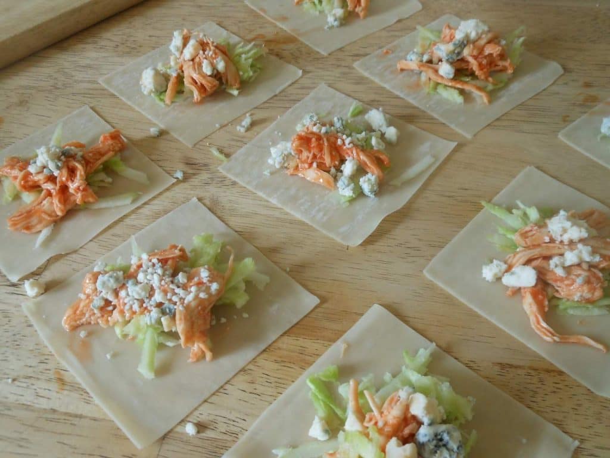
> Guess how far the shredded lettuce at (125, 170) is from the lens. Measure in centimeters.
Around 34.1 centimeters.
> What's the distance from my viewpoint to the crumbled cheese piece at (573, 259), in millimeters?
Around 284 millimeters.
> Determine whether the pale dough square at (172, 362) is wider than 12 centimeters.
No.
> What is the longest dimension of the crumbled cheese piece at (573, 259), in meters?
Around 0.019 meters.
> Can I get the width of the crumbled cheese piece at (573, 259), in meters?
Around 0.013 meters.
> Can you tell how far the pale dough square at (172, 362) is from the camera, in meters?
Around 0.284 meters.
